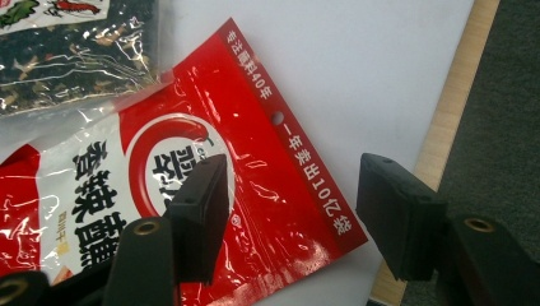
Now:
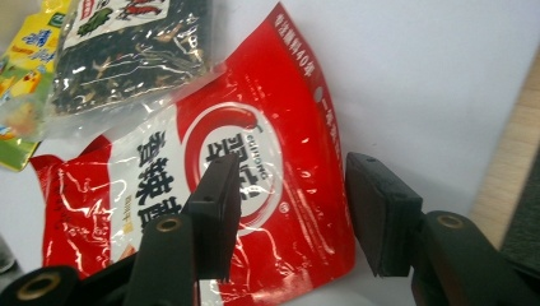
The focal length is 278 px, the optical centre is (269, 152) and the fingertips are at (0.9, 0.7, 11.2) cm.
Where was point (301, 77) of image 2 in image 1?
[256, 97]
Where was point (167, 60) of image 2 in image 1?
[108, 65]
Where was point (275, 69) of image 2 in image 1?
[226, 83]
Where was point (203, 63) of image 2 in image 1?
[148, 70]
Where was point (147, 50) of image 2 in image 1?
[83, 52]
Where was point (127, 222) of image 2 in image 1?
[62, 242]
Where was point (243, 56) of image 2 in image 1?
[193, 68]
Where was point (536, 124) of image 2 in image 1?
[447, 139]
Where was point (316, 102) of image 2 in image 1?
[275, 125]
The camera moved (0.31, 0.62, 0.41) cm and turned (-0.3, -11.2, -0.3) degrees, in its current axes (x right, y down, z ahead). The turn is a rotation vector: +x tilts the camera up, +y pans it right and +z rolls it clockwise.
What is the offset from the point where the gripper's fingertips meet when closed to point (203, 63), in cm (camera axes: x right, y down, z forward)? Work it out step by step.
Same point in image 1: (148, 70)
Lens distortion: small, but there's too little parallax to triangulate reliably
Depth: about 18.8 cm
Right of the camera = (x - centre x) * depth / focal length = (203 - 269) * 18.8 / 278 = -4.5 cm
Down from the camera = (y - centre y) * depth / focal length = (63 - 152) * 18.8 / 278 = -6.0 cm
Offset = (right, down, depth) - fingertips = (-4.5, -6.0, 18.8) - (0.9, 0.7, 11.2) = (-5.4, -6.7, 7.6) cm
Between the fingers? no
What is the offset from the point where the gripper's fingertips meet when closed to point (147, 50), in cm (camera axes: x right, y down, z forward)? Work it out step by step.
Same point in image 1: (83, 52)
Lens distortion: small
With the camera's turn undone = (83, 52) rotated by (0.3, 11.2, 0.3) degrees = (154, 60)
Disparity in y = 60 - 50 = 10 px
Pixels from centre = 60 - 152 = -92 px
Depth = (focal length * move down - pixels from centre * move ahead) / disparity = (278 * 0.62 - (-92) * 0.41) / 10 = (172.36 - (-37.72)) / 10 = 210.08 / 10 = 21.0 cm
Right of the camera = (x - centre x) * depth / focal length = (147 - 269) * 21.0 / 278 = -9.2 cm
Down from the camera = (y - centre y) * depth / focal length = (50 - 152) * 21.0 / 278 = -7.7 cm
Offset = (right, down, depth) - fingertips = (-9.2, -7.7, 21.0) - (0.9, 0.7, 11.2) = (-10.1, -8.4, 9.8) cm
Between the fingers? no
